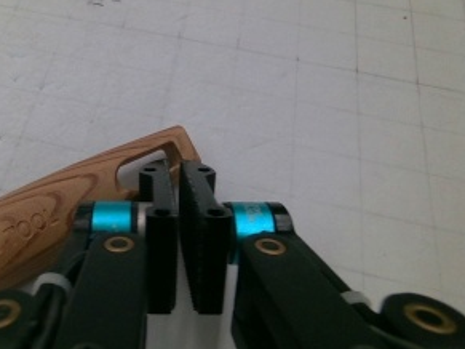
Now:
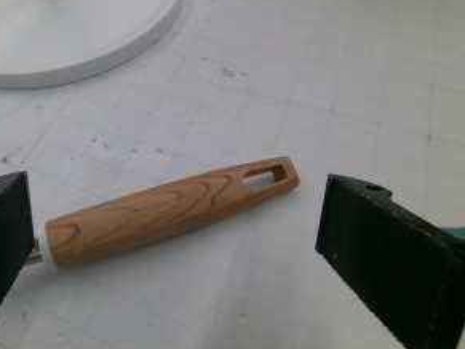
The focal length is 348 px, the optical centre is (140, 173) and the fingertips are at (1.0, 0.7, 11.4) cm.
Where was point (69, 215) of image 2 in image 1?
out of view
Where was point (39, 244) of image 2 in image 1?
out of view
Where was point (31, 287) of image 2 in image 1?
out of view
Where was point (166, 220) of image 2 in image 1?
out of view
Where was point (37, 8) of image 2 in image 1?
out of view
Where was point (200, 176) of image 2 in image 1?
[48, 181]
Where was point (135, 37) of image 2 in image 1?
out of view
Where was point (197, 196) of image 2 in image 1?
[42, 218]
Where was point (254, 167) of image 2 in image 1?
[133, 151]
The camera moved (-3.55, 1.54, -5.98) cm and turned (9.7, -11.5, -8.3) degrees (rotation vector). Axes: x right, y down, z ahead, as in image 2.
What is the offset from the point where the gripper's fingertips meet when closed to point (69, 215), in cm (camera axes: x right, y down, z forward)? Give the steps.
In image 1: out of view, so can't triangulate
Depth by eye ≈ 15.3 cm
Right of the camera = (x − centre x) × depth / focal length = (69 − 140) × 15.3 / 348 = -3.1 cm
Down from the camera = (y − centre y) × depth / focal length = (215 − 173) × 15.3 / 348 = 1.8 cm
Offset = (right, down, depth) − fingertips = (-3.1, 1.8, 15.3) − (1.0, 0.7, 11.4) = (-4.1, 1.1, 3.9) cm
Between the fingers? no
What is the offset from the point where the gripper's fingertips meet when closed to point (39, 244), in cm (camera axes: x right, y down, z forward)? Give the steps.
In image 1: out of view, so can't triangulate
Depth by eye ≈ 16.7 cm
Right of the camera = (x − centre x) × depth / focal length = (39 − 140) × 16.7 / 348 = -4.8 cm
Down from the camera = (y − centre y) × depth / focal length = (244 − 173) × 16.7 / 348 = 3.4 cm
Offset = (right, down, depth) − fingertips = (-4.8, 3.4, 16.7) − (1.0, 0.7, 11.4) = (-5.8, 2.7, 5.3) cm
Between the fingers? no
